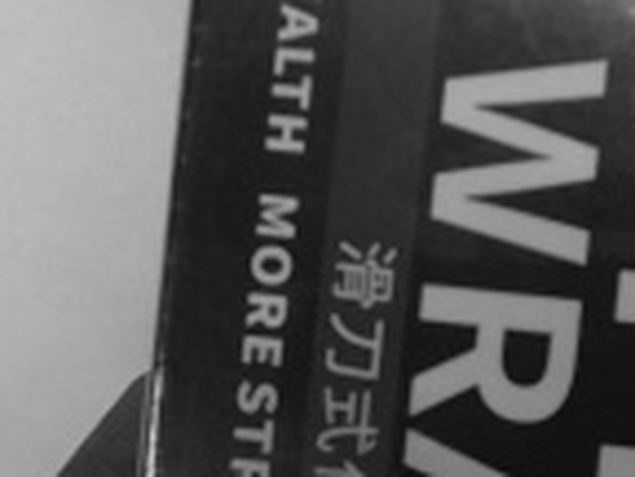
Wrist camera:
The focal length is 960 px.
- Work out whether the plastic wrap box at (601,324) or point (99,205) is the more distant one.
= point (99,205)
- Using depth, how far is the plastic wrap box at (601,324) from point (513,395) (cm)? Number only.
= 0.7
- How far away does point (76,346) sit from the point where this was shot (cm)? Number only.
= 12.3
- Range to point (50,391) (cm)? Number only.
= 12.3
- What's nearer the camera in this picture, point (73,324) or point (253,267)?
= point (253,267)
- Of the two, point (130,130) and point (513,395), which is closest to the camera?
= point (513,395)
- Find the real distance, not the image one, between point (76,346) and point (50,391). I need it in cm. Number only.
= 0.7
